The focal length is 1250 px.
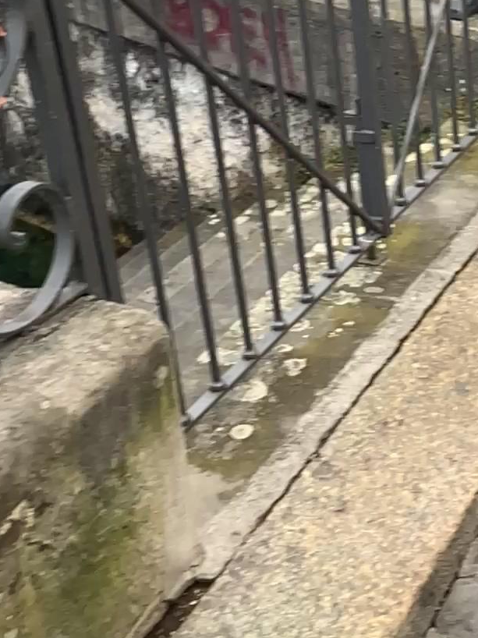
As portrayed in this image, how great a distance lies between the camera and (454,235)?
9.54 ft

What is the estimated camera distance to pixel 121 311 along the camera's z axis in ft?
6.37

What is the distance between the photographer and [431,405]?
2.40 meters

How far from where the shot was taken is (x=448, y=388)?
245cm

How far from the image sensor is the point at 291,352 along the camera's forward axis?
262 cm

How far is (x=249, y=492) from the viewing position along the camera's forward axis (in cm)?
222

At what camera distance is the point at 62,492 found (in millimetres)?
1709

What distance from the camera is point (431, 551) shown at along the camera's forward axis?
6.79 ft

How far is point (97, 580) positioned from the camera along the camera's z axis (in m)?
1.86
